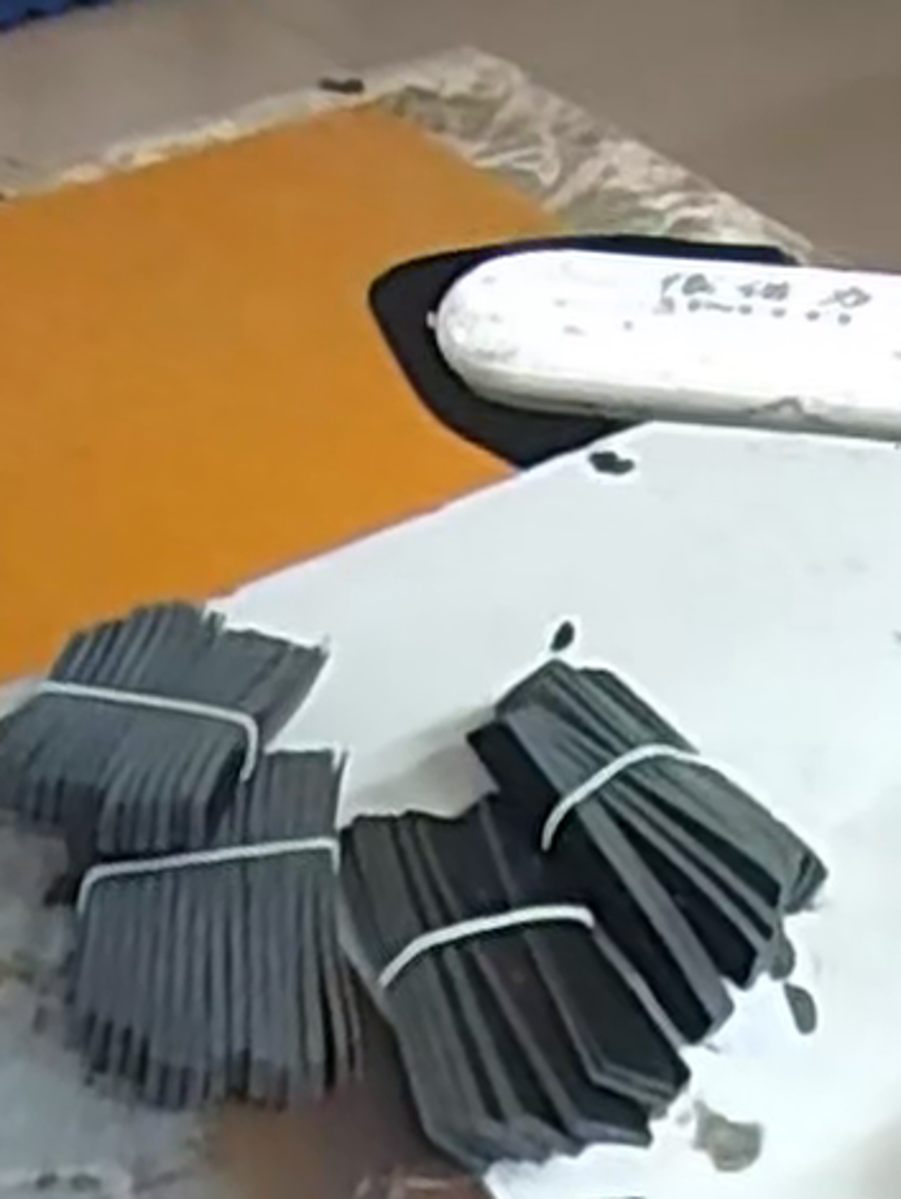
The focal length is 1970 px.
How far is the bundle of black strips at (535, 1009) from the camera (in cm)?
51.4
